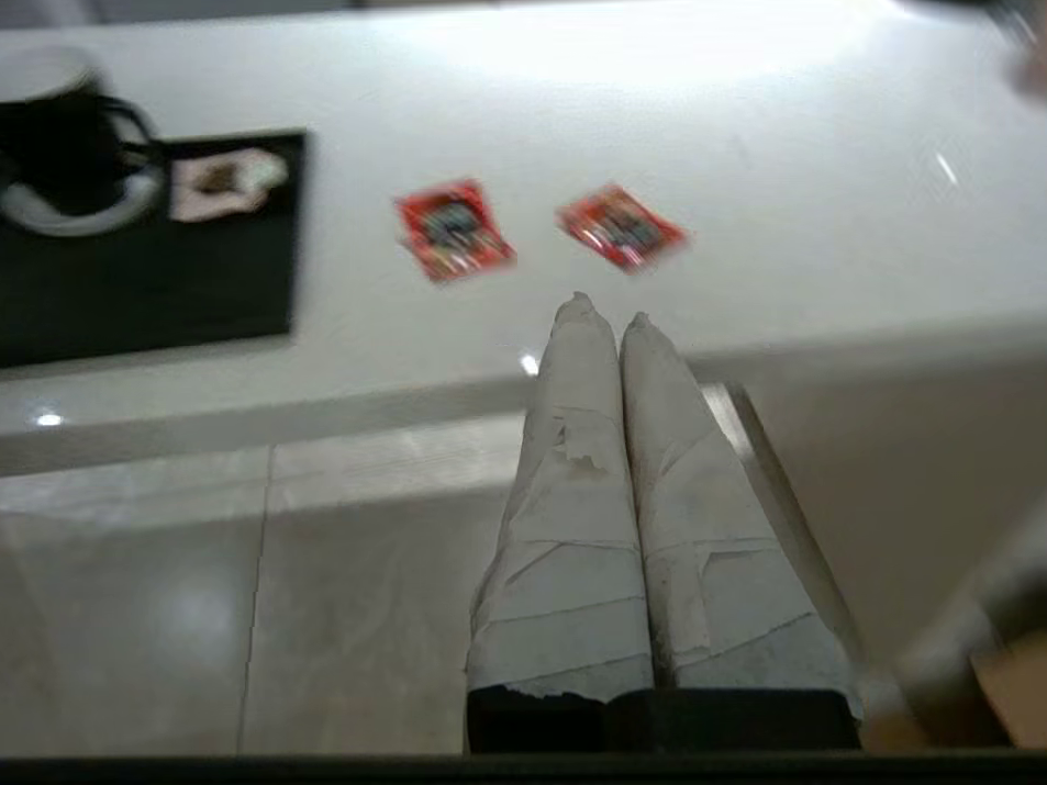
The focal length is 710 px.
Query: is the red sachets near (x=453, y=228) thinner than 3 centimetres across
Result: no
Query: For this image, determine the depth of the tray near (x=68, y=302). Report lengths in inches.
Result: around 18.5 inches
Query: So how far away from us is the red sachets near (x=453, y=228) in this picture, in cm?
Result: around 52.2 centimetres
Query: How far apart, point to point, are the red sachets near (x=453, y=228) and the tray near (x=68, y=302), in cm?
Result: around 26.3 centimetres
